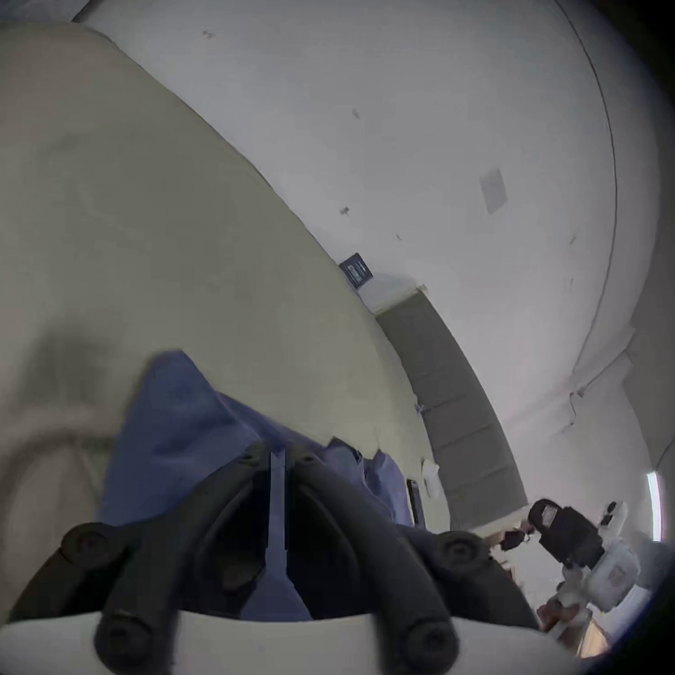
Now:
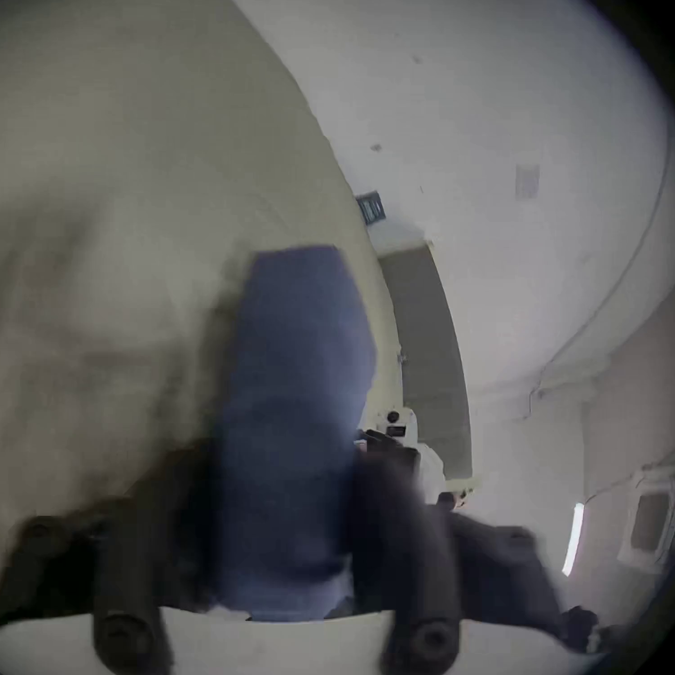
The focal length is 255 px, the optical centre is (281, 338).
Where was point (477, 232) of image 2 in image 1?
[464, 260]
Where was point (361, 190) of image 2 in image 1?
[342, 256]
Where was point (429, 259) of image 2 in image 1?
[426, 304]
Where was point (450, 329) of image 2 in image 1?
[464, 364]
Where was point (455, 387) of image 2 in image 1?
[486, 421]
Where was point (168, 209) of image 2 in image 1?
[70, 267]
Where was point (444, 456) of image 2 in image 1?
[493, 496]
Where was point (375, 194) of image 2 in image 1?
[356, 256]
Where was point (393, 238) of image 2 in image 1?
[386, 293]
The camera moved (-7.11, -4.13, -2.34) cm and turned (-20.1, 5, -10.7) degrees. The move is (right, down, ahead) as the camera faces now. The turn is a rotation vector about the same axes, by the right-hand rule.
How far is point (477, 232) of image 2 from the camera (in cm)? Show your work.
Match in image 1: (464, 260)
Lens distortion: too large to triangulate
Depth ≈ 110.5 cm
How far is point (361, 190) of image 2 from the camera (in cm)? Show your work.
Match in image 1: (342, 256)
Lens distortion: too large to triangulate
Depth ≈ 103.4 cm
